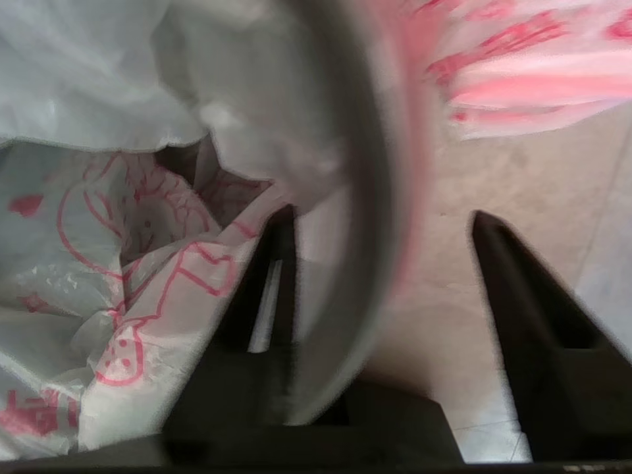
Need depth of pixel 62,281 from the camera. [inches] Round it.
8 in
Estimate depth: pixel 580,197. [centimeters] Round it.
44 cm
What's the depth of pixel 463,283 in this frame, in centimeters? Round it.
51 cm
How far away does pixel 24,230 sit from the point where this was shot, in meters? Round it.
0.20 m
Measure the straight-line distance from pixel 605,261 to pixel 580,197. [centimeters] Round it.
12 cm
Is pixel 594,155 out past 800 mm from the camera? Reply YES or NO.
NO
